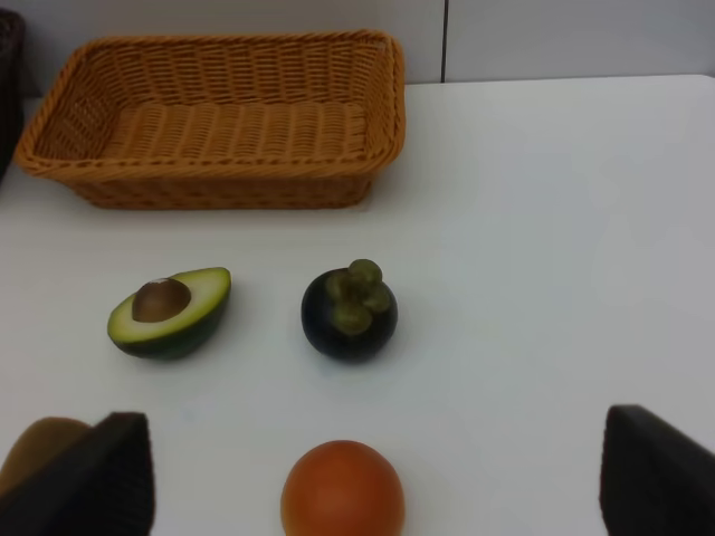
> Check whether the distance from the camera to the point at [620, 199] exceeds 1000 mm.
nope
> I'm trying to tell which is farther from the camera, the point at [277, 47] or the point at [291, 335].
the point at [277, 47]
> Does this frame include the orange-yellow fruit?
yep
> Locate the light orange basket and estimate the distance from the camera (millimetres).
[211, 184], 529 mm
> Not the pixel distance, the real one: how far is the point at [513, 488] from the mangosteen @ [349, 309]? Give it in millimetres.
approximately 140 mm
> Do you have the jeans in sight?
nope
